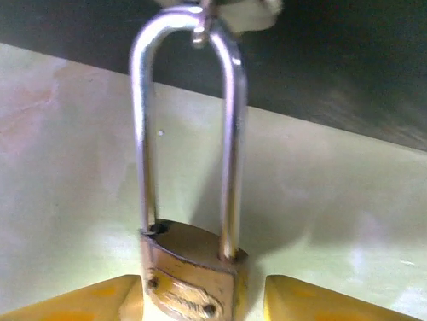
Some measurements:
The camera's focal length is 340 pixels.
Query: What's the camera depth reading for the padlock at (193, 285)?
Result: 0.087 metres
